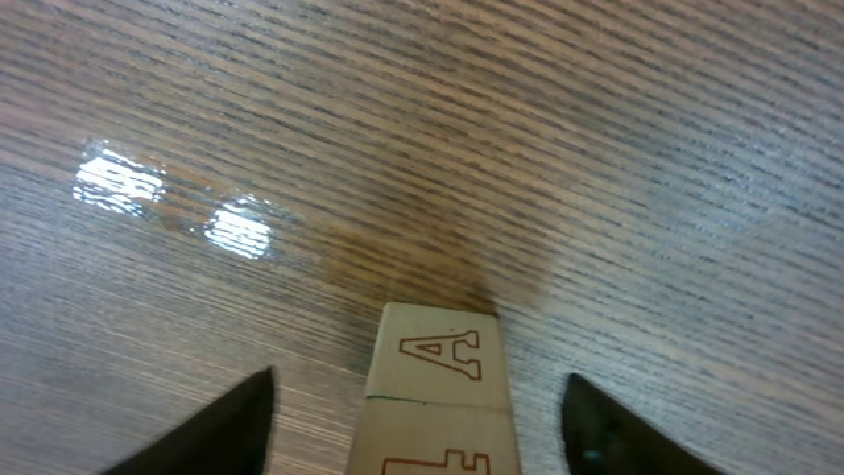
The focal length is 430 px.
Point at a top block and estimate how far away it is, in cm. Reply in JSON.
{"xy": [438, 358], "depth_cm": 9.3}
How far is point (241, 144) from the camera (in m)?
0.093
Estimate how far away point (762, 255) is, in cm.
9.5
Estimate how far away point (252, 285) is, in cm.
11.0
